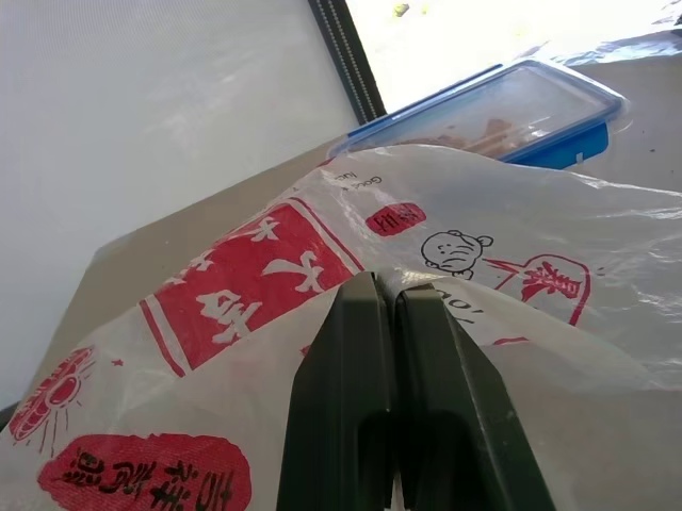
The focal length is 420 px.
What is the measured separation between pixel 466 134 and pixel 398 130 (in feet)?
0.246

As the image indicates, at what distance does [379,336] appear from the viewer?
71 millimetres

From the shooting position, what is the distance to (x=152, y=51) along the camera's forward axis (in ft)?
2.195

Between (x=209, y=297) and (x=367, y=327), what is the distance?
87 millimetres

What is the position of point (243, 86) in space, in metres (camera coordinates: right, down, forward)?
(-0.167, -0.294, 0.728)

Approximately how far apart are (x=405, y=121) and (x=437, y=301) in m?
0.334

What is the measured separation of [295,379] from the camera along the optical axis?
68 millimetres

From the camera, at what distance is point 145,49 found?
0.664 meters

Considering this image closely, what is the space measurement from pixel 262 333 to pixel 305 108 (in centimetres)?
71.2

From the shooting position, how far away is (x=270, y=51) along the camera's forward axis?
2.327ft

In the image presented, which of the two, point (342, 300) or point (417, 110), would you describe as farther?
point (417, 110)

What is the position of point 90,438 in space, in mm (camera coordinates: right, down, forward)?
(-69, 51, 115)

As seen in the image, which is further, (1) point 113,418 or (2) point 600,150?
(2) point 600,150

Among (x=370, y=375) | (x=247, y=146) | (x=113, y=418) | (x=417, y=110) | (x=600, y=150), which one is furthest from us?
(x=247, y=146)

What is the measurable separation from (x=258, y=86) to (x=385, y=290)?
0.727 metres

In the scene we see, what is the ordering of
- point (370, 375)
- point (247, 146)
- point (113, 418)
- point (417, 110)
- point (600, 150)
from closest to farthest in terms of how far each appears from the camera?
point (370, 375)
point (113, 418)
point (600, 150)
point (417, 110)
point (247, 146)

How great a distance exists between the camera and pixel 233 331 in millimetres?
131

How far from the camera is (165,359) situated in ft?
0.431

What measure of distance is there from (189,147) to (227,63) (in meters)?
0.162

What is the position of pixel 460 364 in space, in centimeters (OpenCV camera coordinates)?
(1.9, 1.7, 6.6)

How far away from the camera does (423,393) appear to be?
2.43 inches

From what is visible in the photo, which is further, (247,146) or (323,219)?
(247,146)

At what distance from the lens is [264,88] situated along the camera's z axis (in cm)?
73.7
